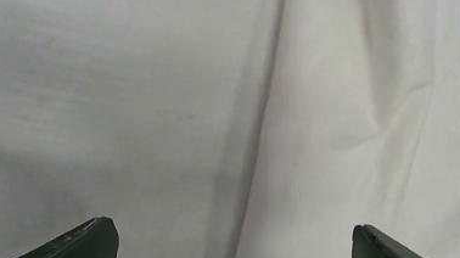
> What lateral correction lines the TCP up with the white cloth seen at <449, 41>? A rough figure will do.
right 11cm
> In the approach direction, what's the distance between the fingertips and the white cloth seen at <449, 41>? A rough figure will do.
roughly 14cm
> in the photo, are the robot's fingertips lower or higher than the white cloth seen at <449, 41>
lower
